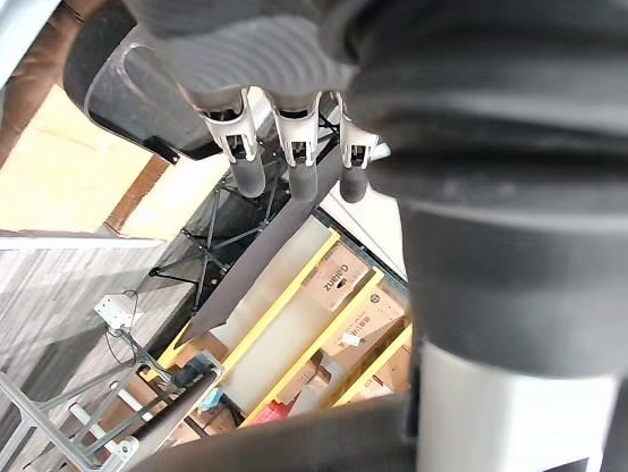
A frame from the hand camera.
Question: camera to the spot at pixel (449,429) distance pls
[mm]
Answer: ~70 millimetres

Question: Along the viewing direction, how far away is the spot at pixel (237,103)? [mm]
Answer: ~119 millimetres

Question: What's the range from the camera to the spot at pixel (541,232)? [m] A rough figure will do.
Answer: ~0.05 metres

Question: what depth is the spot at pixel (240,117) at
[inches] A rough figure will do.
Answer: ~5 inches

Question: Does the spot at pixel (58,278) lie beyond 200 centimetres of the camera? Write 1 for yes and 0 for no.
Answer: 0

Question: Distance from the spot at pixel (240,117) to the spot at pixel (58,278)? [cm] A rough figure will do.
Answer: ~156 centimetres

